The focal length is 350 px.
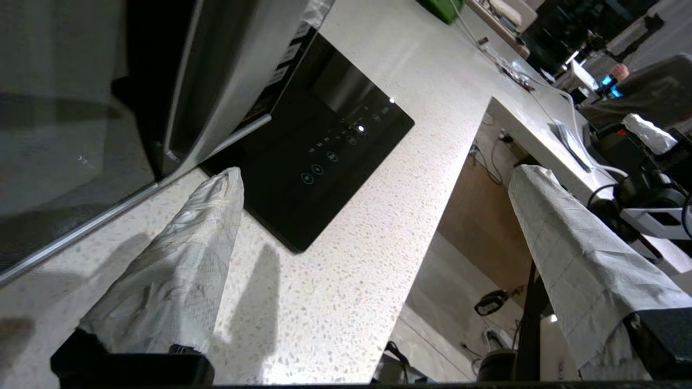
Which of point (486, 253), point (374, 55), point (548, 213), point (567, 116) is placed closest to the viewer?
point (548, 213)

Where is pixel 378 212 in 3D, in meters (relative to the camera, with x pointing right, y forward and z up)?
(0.032, 0.369, -0.013)

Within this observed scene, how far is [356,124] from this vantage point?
16.87 inches

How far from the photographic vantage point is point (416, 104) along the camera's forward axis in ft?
1.818

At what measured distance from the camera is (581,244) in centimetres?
8.6

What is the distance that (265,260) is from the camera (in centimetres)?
26.6

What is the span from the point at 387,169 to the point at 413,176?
4.2 cm

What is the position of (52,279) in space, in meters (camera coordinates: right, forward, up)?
(-0.162, 0.190, -0.043)

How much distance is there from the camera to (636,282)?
0.250 feet

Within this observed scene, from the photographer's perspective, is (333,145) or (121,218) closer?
(121,218)

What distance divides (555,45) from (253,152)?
10.945 feet

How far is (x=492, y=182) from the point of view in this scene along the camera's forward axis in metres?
2.118

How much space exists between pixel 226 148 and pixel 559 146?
2.474ft

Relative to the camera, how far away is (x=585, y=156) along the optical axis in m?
0.811

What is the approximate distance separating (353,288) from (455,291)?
4.184 feet

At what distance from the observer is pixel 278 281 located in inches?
10.35

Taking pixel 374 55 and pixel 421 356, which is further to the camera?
pixel 421 356

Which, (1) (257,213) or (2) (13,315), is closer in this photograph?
(2) (13,315)

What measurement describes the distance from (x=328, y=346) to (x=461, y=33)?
2.979 ft

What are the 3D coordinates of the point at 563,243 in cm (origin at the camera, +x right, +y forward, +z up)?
(5.7, 9.2, -1.2)

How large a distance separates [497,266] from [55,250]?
179.4cm

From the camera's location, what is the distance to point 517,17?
243.4cm

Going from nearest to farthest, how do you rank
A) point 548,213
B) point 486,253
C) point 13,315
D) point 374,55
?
point 548,213 → point 13,315 → point 374,55 → point 486,253
